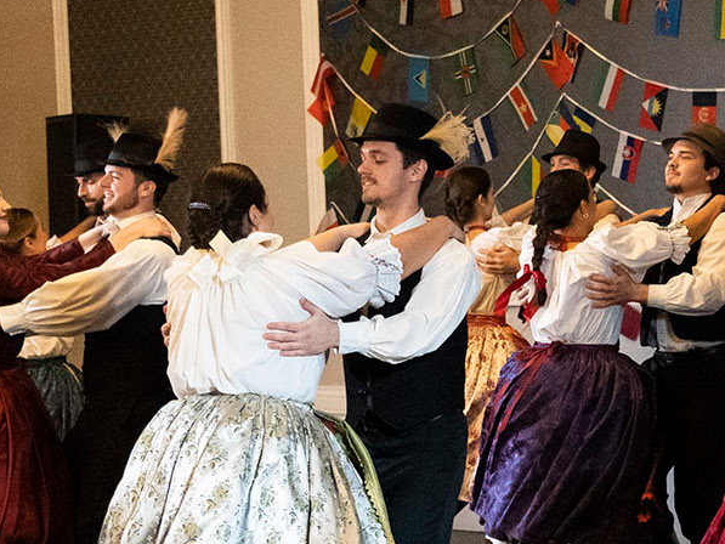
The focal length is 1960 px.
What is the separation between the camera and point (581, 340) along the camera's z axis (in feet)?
17.4

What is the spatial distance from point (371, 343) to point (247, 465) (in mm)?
337

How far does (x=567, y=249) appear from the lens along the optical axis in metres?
5.34

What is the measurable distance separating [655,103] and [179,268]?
3.67 metres

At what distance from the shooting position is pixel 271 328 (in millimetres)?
3781

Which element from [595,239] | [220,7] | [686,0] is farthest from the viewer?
[220,7]

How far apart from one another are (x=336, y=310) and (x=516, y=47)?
4173 mm

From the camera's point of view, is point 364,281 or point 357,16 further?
point 357,16

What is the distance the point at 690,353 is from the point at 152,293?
1.47m

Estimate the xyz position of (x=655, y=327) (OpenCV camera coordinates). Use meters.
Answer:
(0.81, 0.15, 5.40)

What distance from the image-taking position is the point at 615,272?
17.0ft

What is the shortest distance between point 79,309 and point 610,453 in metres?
1.43

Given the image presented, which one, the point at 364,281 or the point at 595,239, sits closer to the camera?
the point at 364,281

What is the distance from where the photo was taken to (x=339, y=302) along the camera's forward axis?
384cm

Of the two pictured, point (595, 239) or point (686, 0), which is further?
point (686, 0)

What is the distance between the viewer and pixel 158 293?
512cm

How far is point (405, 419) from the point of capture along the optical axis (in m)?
3.99

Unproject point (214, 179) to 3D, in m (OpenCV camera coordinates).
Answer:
(-0.29, -0.18, 3.94)

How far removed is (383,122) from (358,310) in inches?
15.2

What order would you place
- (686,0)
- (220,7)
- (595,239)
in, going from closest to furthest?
(595,239) → (686,0) → (220,7)

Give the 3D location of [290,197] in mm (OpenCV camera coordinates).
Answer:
(-311, -326, 8731)

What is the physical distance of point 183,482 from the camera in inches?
150

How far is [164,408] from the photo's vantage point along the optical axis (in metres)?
3.96
